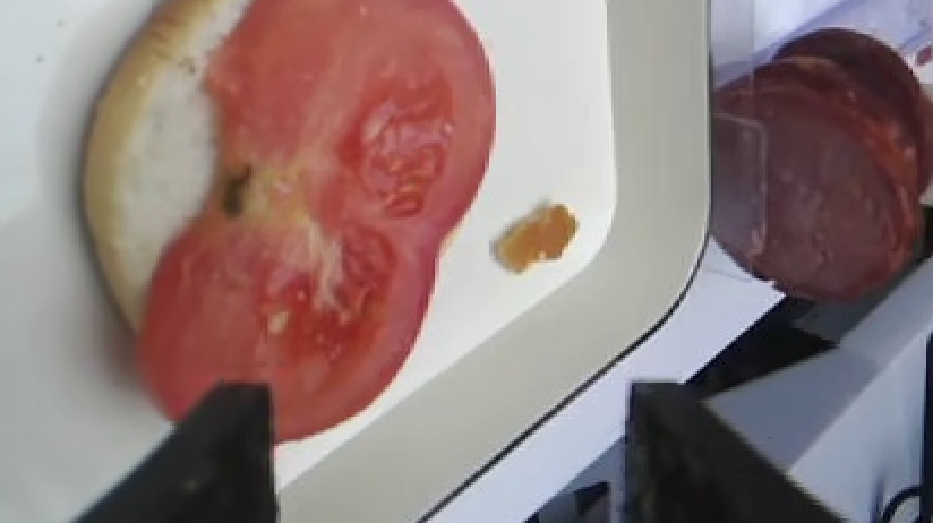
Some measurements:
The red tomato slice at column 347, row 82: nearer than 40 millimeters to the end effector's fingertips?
Nope.
